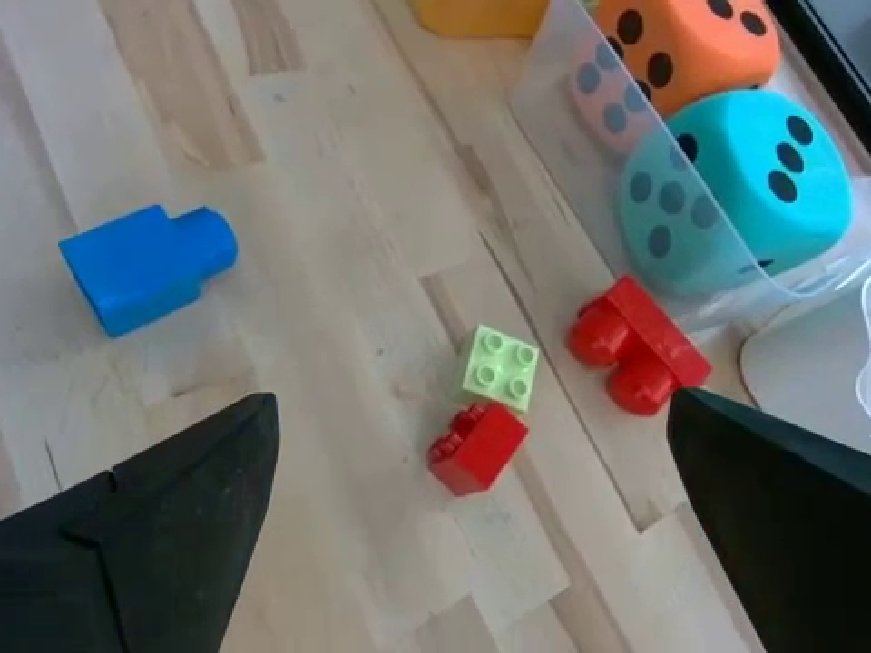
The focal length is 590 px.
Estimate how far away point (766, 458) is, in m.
0.081
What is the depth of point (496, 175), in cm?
32.6
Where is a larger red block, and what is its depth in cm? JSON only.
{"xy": [636, 345], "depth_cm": 28.6}
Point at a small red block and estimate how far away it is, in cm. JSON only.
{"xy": [476, 445], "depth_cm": 23.3}
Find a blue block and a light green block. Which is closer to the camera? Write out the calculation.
Blue block: pixel (147, 265), depth ~ 21.6 cm
Light green block: pixel (503, 365), depth ~ 26.4 cm
Compare the depths: 21.6 < 26.4
Closer to the camera: blue block
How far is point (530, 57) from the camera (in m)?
0.315
